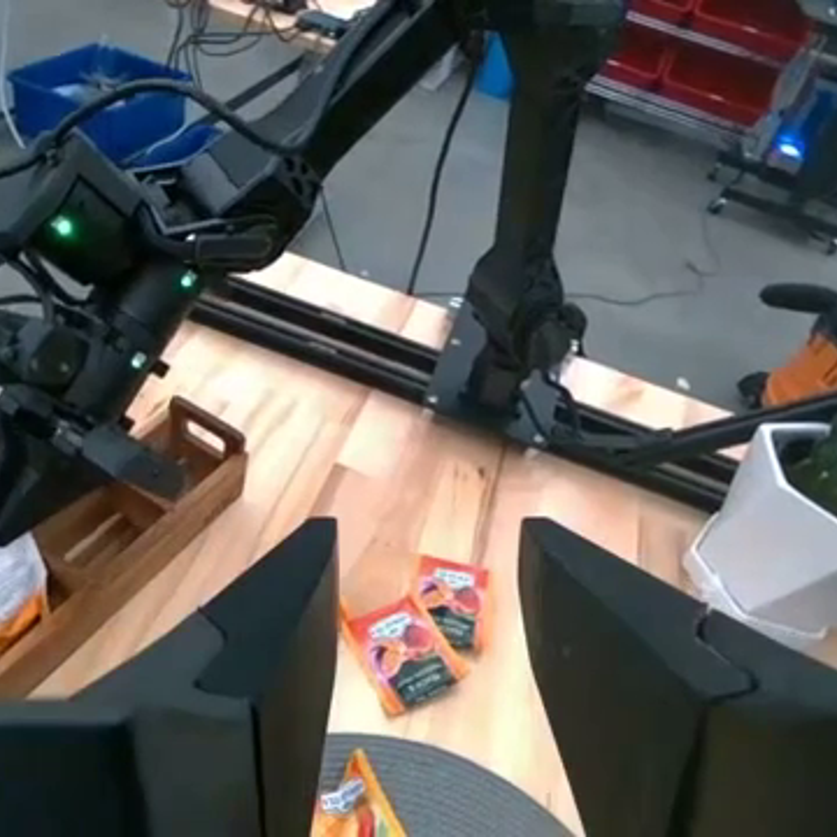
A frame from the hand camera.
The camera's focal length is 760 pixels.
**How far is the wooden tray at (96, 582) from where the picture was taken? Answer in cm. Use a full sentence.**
The z-distance from the camera to the wooden tray at (96, 582) is 47.7 centimetres.

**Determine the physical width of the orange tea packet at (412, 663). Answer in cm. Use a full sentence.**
Side to side, the width of the orange tea packet at (412, 663) is about 6.2 centimetres.

